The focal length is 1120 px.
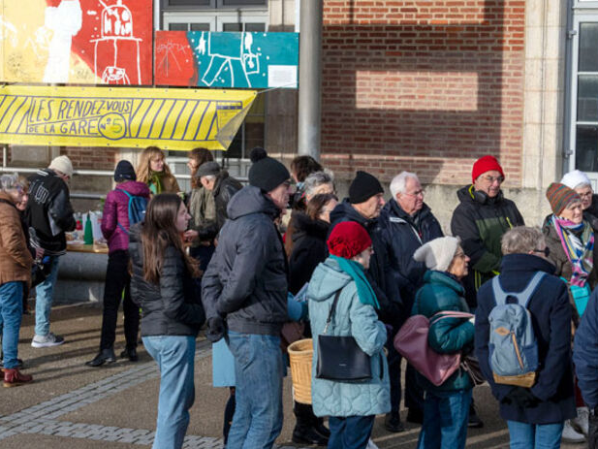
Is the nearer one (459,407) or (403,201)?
(459,407)

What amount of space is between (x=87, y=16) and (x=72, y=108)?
1040 mm

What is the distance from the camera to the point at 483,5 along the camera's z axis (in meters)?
12.5

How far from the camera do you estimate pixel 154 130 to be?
12210mm

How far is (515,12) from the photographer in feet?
40.9

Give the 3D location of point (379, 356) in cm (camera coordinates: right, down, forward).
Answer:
(40, 66, 558)

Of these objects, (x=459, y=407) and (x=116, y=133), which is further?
(x=116, y=133)

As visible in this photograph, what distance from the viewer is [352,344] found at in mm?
5476

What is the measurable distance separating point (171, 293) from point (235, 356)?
592mm

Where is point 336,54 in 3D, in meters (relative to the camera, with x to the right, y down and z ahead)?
(0.45, -2.00, 13.16)

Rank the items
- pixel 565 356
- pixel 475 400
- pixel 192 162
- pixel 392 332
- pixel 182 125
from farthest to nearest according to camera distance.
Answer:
pixel 182 125 > pixel 192 162 > pixel 475 400 > pixel 392 332 > pixel 565 356

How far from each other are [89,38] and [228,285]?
7474mm

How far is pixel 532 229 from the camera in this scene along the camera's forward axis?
5.50 m

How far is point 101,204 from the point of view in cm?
1376

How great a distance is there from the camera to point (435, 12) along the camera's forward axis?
12720 millimetres

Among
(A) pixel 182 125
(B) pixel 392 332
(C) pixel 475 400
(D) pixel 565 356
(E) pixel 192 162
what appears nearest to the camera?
(D) pixel 565 356

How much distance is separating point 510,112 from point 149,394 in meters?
6.02

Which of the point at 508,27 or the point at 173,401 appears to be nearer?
the point at 173,401

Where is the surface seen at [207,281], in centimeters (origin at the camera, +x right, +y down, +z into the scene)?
(-49, 30, 597)

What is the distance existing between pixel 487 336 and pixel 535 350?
0.26 metres

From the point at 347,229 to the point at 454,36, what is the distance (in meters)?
7.59

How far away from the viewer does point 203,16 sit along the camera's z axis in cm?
1376

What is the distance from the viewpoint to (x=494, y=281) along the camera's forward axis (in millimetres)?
5423
